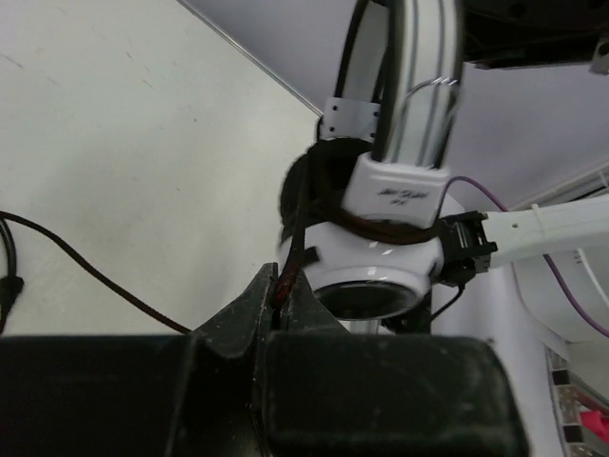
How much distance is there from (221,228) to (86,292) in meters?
0.158

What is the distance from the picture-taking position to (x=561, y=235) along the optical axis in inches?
17.40

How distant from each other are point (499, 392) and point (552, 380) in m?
0.941

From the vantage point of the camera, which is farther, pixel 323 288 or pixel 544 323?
pixel 544 323

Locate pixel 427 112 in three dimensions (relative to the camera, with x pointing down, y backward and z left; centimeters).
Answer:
(-5.3, -16.4, -5.8)

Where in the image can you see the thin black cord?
(296,238)

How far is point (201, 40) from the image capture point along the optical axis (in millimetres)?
552

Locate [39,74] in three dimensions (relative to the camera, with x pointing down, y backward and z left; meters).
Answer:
(-0.161, -0.379, 0.264)

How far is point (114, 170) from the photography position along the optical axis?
38.4cm

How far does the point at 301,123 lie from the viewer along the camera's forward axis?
615mm

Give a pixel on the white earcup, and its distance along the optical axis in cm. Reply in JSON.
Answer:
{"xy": [381, 271], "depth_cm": 19.4}

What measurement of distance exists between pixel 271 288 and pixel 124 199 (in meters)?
0.316

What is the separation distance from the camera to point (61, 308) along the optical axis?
12.01 inches

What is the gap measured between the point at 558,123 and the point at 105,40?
2.375ft

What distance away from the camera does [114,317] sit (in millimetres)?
326

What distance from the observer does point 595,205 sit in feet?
1.440

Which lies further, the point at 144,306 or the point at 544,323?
the point at 544,323

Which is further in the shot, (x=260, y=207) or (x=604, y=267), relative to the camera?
(x=604, y=267)

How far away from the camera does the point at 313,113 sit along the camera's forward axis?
0.650 meters
